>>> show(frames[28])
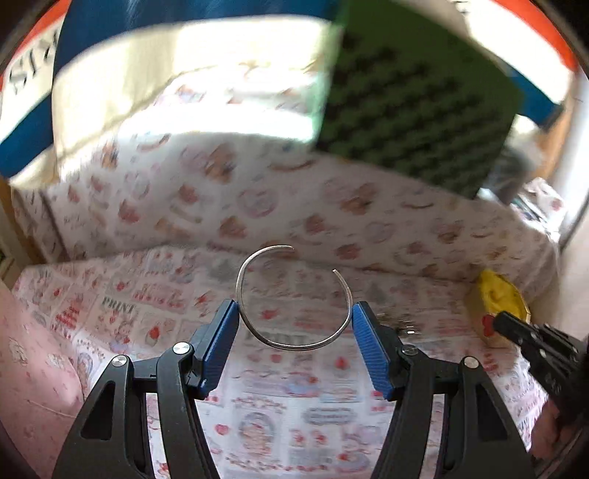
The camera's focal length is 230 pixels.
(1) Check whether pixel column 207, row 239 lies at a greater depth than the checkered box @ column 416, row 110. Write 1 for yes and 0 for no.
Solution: 1
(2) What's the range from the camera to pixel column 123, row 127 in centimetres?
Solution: 15.9
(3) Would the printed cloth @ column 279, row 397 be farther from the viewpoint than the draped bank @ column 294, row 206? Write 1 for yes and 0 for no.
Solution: 0
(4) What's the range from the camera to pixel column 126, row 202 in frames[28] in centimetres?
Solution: 20.1
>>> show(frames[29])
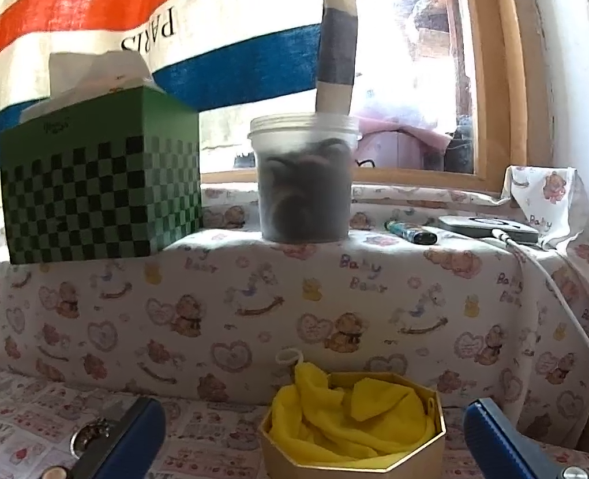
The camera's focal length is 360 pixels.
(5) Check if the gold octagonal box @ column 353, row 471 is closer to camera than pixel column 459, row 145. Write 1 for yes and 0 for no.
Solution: 1
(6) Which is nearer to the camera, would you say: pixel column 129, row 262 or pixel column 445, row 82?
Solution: pixel column 129, row 262
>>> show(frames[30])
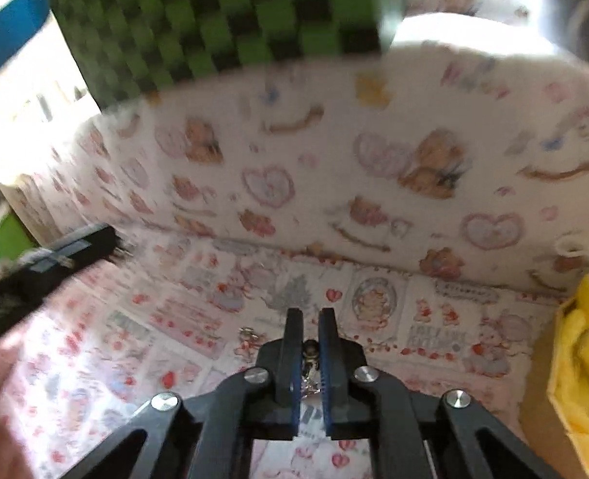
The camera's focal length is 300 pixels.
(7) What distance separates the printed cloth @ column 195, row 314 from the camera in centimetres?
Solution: 19.8
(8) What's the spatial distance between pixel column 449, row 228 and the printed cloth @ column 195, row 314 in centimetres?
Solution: 17.3
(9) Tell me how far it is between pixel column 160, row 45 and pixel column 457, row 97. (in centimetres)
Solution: 12.7
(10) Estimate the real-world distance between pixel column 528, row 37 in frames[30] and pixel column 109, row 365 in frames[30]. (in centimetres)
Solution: 33.1
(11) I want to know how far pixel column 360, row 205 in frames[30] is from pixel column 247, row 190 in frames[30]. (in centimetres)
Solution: 7.3
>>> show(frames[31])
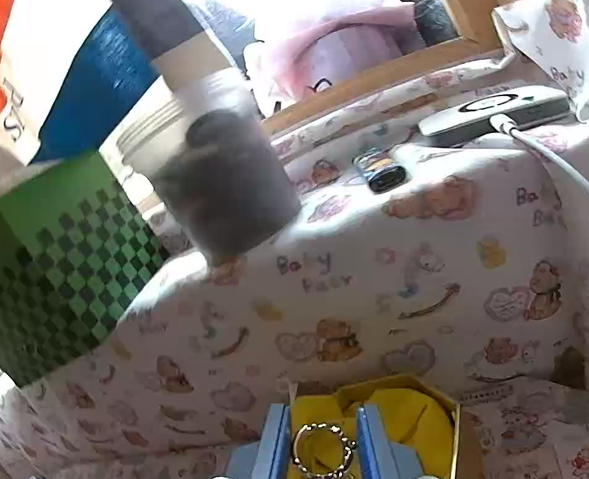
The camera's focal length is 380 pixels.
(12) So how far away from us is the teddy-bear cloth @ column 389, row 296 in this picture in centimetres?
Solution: 19.7
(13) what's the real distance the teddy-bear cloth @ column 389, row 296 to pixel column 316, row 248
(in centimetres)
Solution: 4.7
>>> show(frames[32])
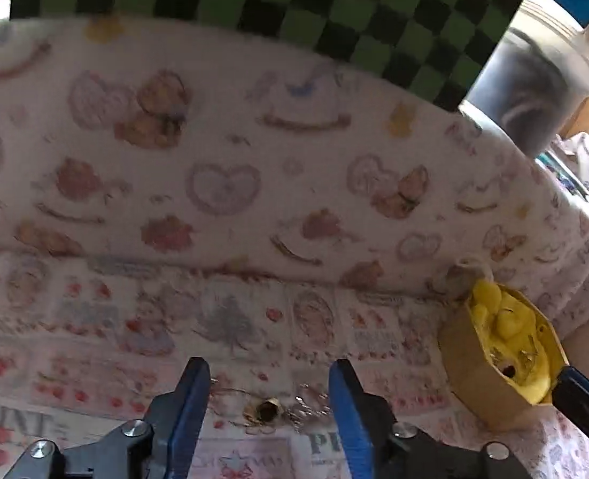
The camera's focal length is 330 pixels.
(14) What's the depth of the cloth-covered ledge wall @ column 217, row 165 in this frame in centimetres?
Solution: 14.5
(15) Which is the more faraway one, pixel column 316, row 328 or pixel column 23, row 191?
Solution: pixel column 316, row 328
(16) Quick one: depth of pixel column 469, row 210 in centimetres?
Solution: 19.4
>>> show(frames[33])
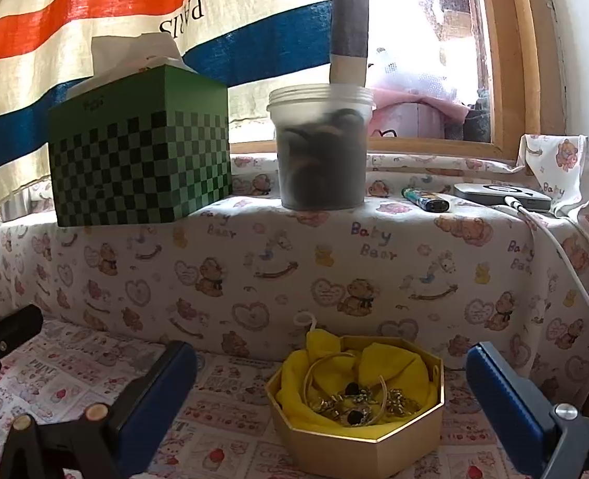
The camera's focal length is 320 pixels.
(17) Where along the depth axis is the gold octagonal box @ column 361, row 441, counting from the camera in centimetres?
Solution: 13.9
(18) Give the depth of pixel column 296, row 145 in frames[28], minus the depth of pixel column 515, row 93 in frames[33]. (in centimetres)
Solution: -13.9
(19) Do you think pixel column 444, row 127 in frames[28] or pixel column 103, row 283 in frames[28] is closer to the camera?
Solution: pixel column 444, row 127 in frames[28]
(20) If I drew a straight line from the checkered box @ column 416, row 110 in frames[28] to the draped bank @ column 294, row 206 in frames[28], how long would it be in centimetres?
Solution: 13.6
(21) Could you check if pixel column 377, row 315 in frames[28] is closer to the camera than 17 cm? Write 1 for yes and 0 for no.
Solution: 0
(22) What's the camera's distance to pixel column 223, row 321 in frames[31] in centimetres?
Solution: 23.4
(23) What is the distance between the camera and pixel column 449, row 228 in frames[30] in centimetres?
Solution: 14.4
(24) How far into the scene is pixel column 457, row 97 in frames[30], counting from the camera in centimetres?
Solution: 9.4
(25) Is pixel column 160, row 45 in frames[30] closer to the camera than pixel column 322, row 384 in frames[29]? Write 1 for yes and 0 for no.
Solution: 1
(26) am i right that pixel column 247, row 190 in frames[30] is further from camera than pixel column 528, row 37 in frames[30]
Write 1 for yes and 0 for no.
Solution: 1
